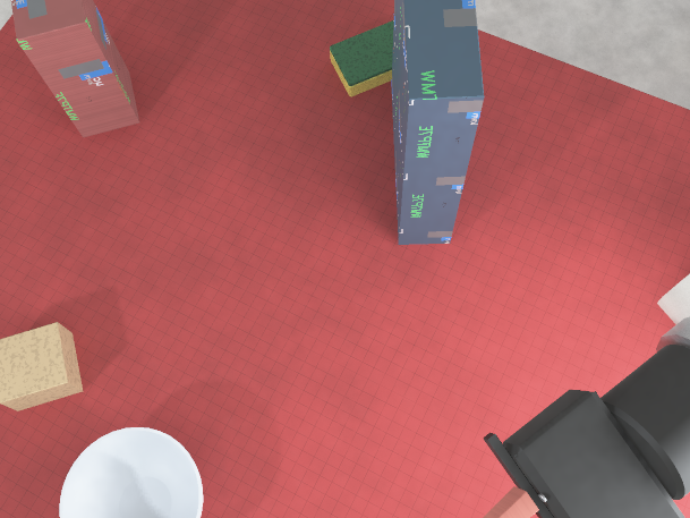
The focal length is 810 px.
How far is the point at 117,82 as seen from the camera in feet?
2.90

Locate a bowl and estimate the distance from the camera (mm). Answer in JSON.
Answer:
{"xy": [130, 502], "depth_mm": 811}

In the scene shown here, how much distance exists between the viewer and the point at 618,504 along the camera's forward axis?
46.5cm

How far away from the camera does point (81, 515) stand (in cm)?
78.5

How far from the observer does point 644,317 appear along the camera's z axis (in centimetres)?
86.4

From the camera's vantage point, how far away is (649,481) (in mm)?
469

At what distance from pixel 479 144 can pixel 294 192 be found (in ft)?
0.73

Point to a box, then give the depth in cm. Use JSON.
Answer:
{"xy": [73, 50], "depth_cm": 81.5}

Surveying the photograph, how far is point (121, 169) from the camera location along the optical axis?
94.7 cm

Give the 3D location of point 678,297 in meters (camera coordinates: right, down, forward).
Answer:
(0.206, 0.024, 0.509)

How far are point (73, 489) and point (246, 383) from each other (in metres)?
0.20

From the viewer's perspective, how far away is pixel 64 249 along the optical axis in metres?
0.91

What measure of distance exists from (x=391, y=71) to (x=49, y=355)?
1.634 feet

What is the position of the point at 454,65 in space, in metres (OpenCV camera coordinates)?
(0.085, -0.150, 0.625)

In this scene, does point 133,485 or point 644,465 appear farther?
point 133,485

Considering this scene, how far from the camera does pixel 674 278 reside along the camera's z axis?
2.879 feet

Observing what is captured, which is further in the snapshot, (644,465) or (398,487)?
(398,487)

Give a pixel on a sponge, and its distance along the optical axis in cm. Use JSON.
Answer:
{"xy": [365, 59], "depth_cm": 95.2}

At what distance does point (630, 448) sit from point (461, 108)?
28.5 cm
